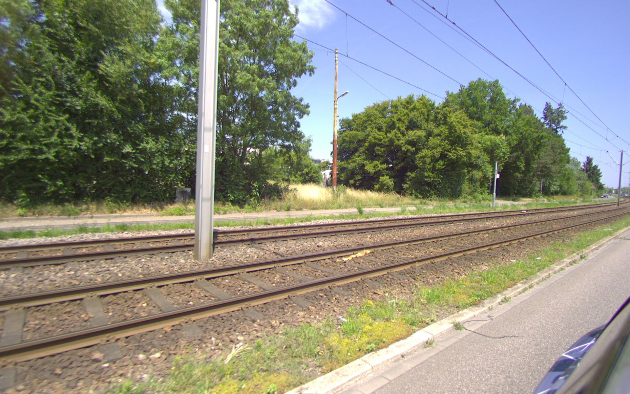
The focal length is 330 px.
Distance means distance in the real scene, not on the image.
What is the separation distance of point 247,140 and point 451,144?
23617 millimetres

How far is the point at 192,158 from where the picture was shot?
1658cm

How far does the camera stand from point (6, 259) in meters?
5.73

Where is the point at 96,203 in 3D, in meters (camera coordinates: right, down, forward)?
(-9.32, 0.44, 14.15)

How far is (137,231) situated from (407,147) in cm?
2863

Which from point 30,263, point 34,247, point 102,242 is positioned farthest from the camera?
point 102,242

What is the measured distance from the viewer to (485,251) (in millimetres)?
8016

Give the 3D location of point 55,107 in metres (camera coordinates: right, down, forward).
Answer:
(-10.24, -3.32, 13.07)

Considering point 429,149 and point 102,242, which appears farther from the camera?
point 429,149

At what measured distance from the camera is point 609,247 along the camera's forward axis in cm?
950

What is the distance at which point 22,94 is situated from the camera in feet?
36.9

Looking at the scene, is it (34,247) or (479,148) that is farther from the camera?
(479,148)

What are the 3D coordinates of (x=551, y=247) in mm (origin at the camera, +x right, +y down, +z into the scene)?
(6227, 1345, 8433)

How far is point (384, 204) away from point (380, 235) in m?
16.0

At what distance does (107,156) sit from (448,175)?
31.6 m

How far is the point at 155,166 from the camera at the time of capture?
14565 mm

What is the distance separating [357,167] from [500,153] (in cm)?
1876

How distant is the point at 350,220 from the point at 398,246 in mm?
5207

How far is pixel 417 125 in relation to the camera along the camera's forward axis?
34.6m

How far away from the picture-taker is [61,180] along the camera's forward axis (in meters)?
13.1

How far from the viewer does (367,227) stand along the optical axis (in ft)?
35.3

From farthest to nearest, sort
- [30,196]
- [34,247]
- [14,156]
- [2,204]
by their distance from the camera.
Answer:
[30,196] > [2,204] > [14,156] > [34,247]

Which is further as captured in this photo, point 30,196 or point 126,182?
point 126,182
